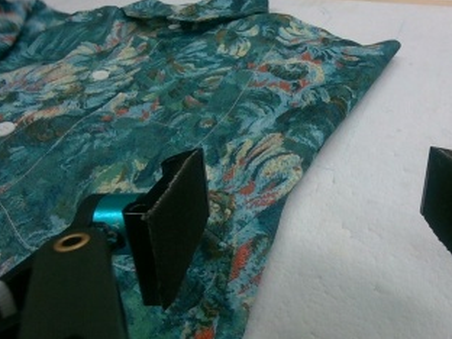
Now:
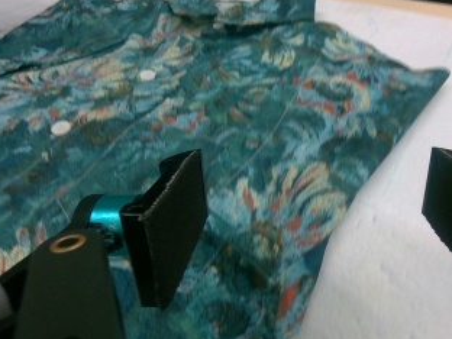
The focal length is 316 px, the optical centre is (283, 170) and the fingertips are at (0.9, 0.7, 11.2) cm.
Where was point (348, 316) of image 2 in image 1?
[309, 275]
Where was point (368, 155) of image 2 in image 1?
[322, 119]
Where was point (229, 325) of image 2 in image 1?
[182, 298]
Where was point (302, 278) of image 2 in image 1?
[255, 238]
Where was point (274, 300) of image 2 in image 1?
[225, 262]
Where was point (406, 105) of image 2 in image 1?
[358, 73]
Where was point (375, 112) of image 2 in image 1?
[329, 83]
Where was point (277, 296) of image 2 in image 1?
[229, 258]
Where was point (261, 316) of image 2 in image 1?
[212, 280]
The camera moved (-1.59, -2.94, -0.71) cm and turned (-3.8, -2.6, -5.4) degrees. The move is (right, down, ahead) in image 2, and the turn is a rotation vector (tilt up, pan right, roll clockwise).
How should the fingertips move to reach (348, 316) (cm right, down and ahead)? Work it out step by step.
In image 1: (309, 275)
Lens distortion: small
Corrected for the turn = (309, 275) rotated by (3.8, 2.6, 5.4) degrees = (314, 255)
Parallax in y = 255 - 316 = -61 px
Pixels from centre = 255 - 170 = 85 px
Depth = (focal length * move down - pixels from centre * move ahead) / parallax = (316 * (-2.94) - 85 * (-0.71)) / (-61) = (-929.04 - (-60.35)) / (-61) = -868.69 / (-61) = 14.2 cm
Right of the camera = (x - centre x) * depth / focal length = (348 - 283) * 14.2 / 316 = 2.9 cm
Down from the camera = (y - centre y) * depth / focal length = (316 - 170) * 14.2 / 316 = 6.6 cm
From the fingertips = (right, down, depth) - fingertips = (2.9, 6.6, 14.2) - (0.9, 0.7, 11.2) = (2.0, 5.9, 3.0) cm
Between the fingers? no
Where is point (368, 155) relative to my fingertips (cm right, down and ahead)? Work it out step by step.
In image 1: (322, 119)
Lens distortion: small
Corrected for the turn = (322, 119) rotated by (3.8, 2.6, 5.4) degrees = (343, 102)
Parallax in y = 102 - 155 = -53 px
Pixels from centre = 102 - 170 = -68 px
Depth = (focal length * move down - pixels from centre * move ahead) / parallax = (316 * (-2.94) - (-68) * (-0.71)) / (-53) = (-929.04 - 48.28) / (-53) = -977.32 / (-53) = 18.4 cm
Right of the camera = (x - centre x) * depth / focal length = (368 - 283) * 18.4 / 316 = 4.9 cm
Down from the camera = (y - centre y) * depth / focal length = (155 - 170) * 18.4 / 316 = -0.9 cm
From the fingertips = (right, down, depth) - fingertips = (4.9, -0.9, 18.4) - (0.9, 0.7, 11.2) = (4.0, -1.6, 7.2) cm
Between the fingers? no
